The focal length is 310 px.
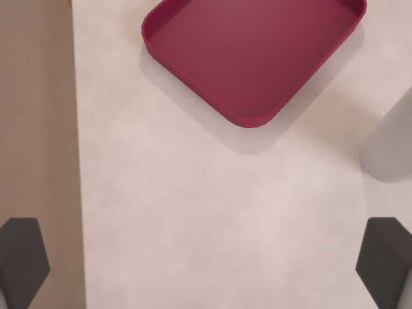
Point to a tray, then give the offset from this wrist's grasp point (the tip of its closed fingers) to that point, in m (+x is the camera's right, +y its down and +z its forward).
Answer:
(248,49), offset (0.039, -0.126, 0.174)

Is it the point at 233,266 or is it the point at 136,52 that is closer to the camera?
the point at 233,266

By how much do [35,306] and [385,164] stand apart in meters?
0.650

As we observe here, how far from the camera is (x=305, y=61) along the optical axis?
10.85 inches

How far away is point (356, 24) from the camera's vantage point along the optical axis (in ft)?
0.884

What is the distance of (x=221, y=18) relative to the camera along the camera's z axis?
292 millimetres

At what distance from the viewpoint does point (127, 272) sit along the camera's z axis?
23.6cm

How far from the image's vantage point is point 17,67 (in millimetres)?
666

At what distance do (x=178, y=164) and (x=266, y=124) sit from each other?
81 mm

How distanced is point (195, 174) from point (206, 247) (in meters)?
0.057

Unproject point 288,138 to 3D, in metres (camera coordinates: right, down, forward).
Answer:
(0.069, -0.013, 0.260)

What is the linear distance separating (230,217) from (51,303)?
592 mm

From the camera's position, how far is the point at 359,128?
0.853ft

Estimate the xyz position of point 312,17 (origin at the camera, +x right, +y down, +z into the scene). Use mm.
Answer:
(98, -126, 288)

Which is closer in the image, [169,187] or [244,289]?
[244,289]

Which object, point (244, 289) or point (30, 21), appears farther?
point (30, 21)

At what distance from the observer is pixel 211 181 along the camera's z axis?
0.828ft

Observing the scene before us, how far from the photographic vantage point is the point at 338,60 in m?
0.278
